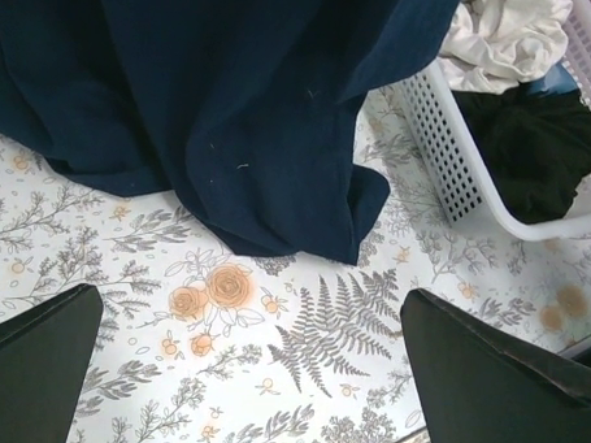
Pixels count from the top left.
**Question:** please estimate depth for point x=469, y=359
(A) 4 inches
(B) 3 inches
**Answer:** A

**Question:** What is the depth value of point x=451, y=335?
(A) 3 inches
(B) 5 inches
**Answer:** B

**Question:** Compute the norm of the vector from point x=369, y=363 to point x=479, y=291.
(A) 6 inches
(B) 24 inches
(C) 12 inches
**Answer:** A

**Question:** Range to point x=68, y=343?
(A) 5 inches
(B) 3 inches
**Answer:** A

